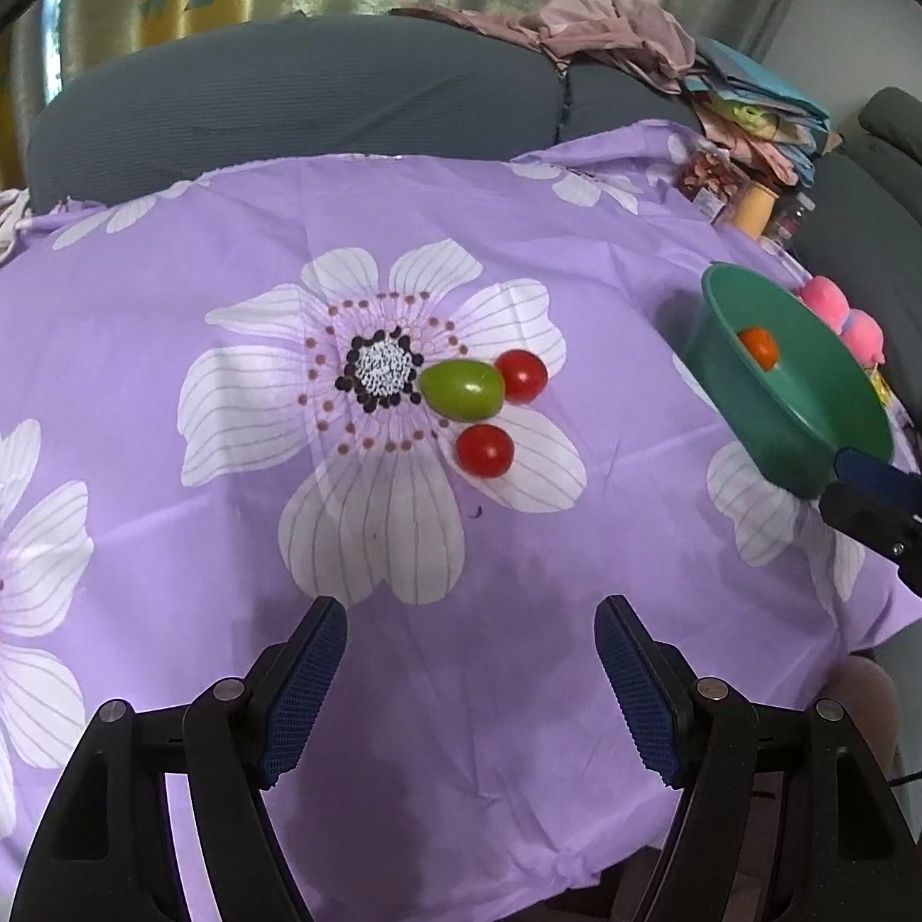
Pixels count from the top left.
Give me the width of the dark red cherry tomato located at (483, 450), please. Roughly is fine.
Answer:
0.03 m
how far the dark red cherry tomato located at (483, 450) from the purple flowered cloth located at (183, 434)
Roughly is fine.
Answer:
0.15 m
